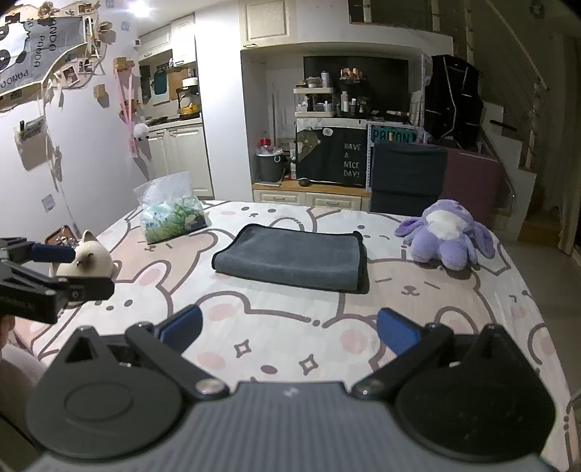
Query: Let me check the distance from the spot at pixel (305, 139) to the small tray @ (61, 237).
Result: 2.06 m.
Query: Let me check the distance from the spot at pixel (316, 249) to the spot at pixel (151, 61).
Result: 3.10 m.
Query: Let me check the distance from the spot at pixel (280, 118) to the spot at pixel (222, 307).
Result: 2.45 m.
